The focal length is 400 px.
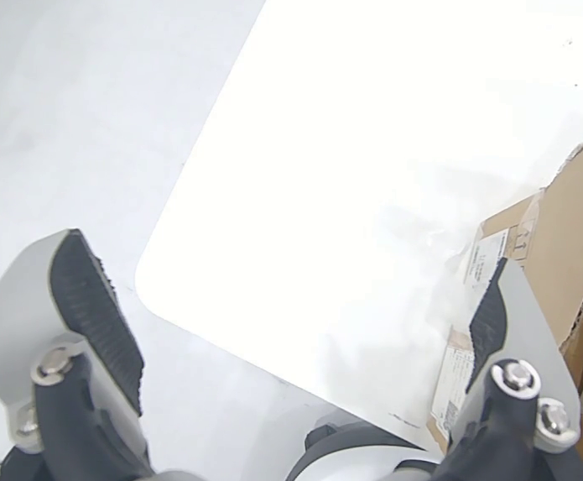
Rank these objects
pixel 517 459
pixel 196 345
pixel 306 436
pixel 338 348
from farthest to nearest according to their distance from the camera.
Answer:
1. pixel 196 345
2. pixel 306 436
3. pixel 338 348
4. pixel 517 459

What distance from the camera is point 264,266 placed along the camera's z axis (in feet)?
1.555

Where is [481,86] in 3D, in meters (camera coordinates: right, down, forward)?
(0.225, -0.184, 0.469)

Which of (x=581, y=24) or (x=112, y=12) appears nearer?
(x=581, y=24)

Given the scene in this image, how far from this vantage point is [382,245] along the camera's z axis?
1.516 ft

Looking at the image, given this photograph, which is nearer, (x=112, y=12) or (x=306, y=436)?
(x=306, y=436)

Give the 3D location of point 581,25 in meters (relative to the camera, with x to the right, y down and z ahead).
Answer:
(0.350, -0.259, 0.460)

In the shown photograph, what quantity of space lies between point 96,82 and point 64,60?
5.57 inches

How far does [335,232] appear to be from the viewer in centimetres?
46.9

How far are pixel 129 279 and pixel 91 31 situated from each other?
78.0 cm

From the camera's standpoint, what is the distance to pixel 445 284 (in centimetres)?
44.9

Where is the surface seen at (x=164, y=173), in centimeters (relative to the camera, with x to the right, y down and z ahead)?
(-35.8, -19.0, 113.8)

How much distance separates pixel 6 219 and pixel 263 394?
35.92 inches

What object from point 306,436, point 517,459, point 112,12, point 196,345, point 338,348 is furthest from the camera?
point 112,12

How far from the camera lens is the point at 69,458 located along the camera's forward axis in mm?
70

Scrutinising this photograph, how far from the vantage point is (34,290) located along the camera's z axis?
0.092 meters

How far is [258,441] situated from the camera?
3.301ft

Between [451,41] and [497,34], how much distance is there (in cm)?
5.6

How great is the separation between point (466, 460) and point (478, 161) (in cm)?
45.1

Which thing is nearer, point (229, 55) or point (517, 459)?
point (517, 459)

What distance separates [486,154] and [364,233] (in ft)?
0.555

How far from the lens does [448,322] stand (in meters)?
0.444

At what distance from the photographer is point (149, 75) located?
1.179 m
